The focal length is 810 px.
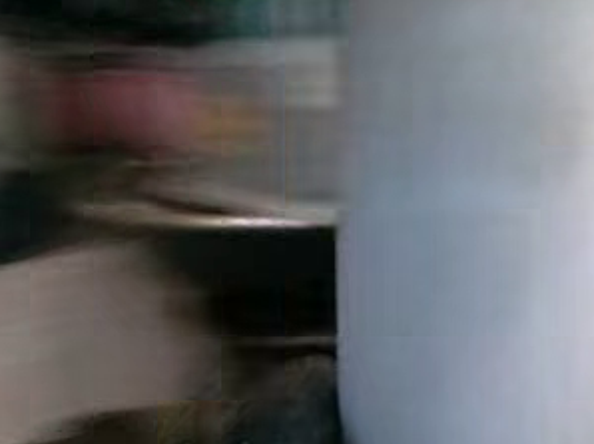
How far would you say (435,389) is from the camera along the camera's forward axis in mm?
68

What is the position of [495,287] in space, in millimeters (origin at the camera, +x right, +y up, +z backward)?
(16, -5, -65)

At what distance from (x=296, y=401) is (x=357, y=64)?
1.30 inches

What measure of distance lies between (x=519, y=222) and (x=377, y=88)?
0.017 m

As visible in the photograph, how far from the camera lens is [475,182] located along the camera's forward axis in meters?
0.065

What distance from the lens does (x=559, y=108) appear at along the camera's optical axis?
63 millimetres

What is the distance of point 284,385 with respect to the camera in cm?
8.4

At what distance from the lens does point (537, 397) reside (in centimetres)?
6.5

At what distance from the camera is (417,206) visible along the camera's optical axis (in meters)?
0.068

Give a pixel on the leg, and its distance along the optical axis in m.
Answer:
(505,225), 0.064 m

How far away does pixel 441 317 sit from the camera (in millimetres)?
67

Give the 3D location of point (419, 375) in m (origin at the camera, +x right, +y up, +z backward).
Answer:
(0.011, -0.013, -0.069)

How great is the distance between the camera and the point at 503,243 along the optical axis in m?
0.065
